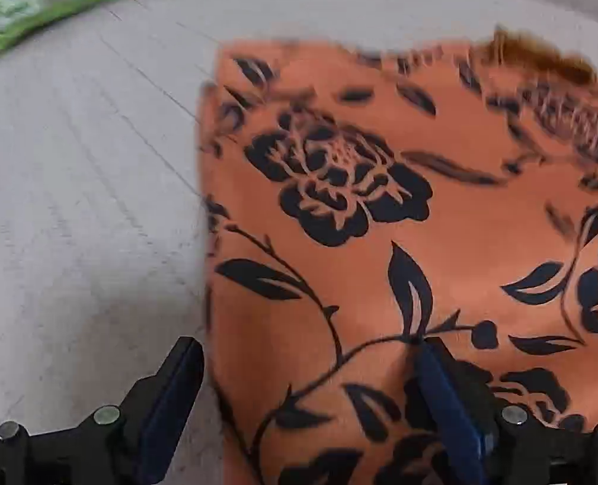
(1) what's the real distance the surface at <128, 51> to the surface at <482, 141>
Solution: Close to 28.2 cm.
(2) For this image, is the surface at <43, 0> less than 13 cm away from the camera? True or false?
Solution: False
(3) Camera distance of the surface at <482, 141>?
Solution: Roughly 16.3 cm from the viewpoint.
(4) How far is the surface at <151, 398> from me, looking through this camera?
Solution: Roughly 7.9 cm from the viewpoint.
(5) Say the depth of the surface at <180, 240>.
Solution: About 15.9 cm from the camera.
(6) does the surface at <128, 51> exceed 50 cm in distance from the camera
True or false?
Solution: False
